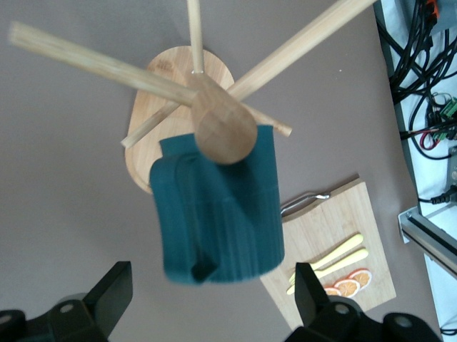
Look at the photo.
How should I move, left or right, to get my gripper in line with the cutting board at <315, 229>? right
The cutting board at <315, 229>: how far in front of the fingers, along the direction the hand points, in centimetres? Just the number. 31.9
